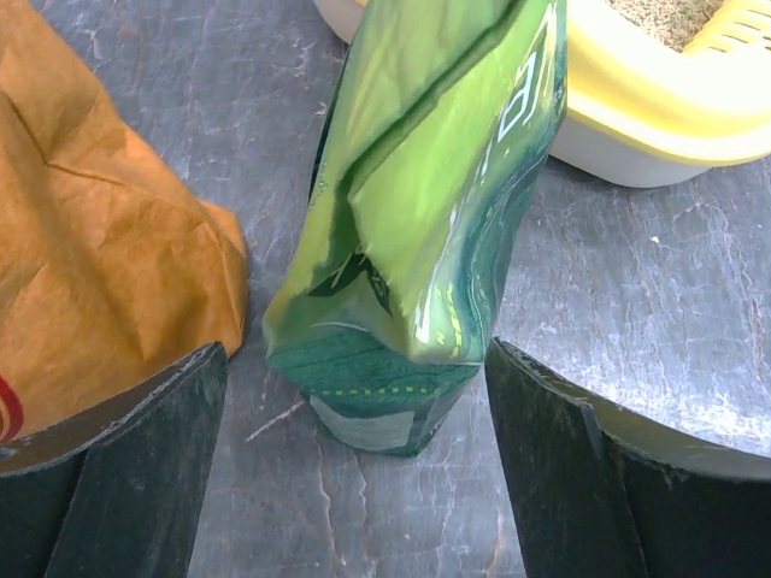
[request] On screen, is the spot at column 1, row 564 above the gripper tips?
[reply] no
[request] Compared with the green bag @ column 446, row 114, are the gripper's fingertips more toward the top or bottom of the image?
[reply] bottom
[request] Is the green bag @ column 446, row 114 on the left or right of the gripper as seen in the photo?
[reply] right
